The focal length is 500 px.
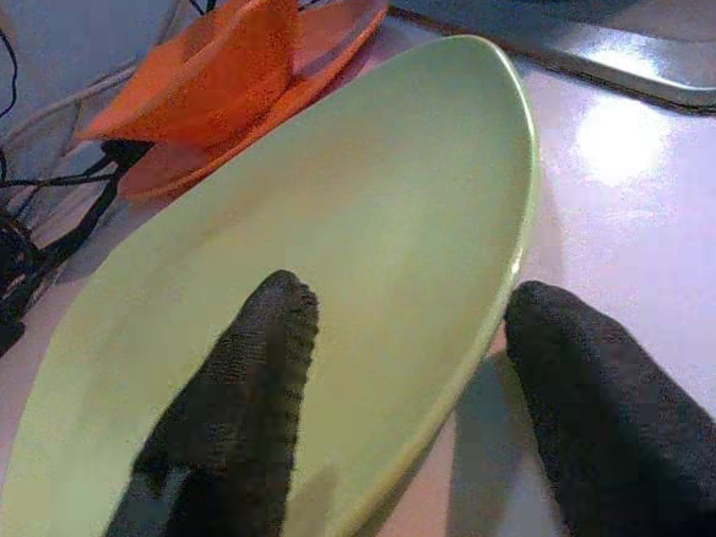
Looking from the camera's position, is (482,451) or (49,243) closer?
(482,451)

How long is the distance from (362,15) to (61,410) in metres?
0.299

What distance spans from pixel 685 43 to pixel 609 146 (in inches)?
1.71

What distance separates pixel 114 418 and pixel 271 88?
22.0cm

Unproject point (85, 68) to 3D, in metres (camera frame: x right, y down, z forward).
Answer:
(-0.264, -0.194, 0.478)

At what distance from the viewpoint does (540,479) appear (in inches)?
3.46

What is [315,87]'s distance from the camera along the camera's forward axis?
0.955 feet

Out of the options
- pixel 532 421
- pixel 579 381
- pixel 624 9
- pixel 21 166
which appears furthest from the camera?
pixel 21 166

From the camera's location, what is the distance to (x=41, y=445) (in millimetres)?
207

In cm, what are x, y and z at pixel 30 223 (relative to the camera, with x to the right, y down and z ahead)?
(-33.8, -4.6, 51.1)

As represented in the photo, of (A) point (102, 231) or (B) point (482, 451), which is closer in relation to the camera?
(B) point (482, 451)

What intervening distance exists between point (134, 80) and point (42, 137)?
0.179 m

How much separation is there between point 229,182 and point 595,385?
0.763ft

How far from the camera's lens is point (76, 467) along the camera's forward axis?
19.0cm

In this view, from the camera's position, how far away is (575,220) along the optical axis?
0.129 meters

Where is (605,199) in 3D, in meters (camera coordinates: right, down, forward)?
(0.066, -0.018, 0.129)

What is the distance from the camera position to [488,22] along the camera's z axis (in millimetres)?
242

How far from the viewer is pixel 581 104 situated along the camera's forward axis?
0.158 m

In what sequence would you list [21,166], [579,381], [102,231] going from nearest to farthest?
1. [579,381]
2. [102,231]
3. [21,166]

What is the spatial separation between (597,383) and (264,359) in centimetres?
4.7

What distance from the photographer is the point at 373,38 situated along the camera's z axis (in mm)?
323

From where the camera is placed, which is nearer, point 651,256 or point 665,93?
point 651,256

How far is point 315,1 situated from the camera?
489 millimetres
